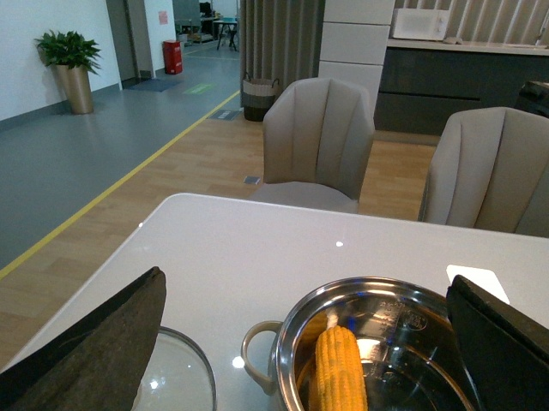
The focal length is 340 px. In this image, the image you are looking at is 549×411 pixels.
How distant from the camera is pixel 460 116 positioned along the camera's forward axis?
1.070 meters

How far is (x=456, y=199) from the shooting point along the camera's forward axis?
1130 mm

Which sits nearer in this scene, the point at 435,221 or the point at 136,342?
the point at 136,342

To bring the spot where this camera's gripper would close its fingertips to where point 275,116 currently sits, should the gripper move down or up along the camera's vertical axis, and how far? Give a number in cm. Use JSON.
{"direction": "up", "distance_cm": 42.4}

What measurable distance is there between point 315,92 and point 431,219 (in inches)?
28.33

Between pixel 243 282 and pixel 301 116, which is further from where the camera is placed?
pixel 301 116

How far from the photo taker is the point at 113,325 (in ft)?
0.240

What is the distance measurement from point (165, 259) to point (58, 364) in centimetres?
62.5

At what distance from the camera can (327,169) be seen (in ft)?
5.124

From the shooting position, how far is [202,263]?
655mm

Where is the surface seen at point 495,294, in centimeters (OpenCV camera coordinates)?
(39.4, 14.9, 60.3)

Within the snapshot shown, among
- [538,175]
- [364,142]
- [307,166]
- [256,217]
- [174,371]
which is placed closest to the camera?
[174,371]

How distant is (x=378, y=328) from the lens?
41.6cm

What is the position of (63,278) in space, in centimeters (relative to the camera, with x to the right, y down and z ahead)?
(-104.3, 34.1, 168.7)

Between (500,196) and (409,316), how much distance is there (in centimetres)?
96.0

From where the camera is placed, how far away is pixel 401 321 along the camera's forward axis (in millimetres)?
406

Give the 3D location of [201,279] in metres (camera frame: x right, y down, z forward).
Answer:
(-0.131, 0.125, 0.616)

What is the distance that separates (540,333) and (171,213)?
784 millimetres

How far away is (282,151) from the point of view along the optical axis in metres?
1.554

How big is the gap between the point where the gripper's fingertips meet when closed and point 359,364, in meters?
0.318

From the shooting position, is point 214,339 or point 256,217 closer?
point 214,339

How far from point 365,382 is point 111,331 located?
1.358 feet

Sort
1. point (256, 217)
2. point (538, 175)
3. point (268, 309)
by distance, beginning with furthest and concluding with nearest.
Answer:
point (538, 175), point (256, 217), point (268, 309)

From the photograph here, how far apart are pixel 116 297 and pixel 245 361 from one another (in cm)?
29.1

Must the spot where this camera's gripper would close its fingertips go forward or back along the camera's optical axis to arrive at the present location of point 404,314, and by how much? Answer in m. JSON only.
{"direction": "forward", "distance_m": 0.301}

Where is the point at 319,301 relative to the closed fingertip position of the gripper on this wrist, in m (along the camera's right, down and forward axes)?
(0.043, 0.084, 0.291)

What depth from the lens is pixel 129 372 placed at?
0.264 feet
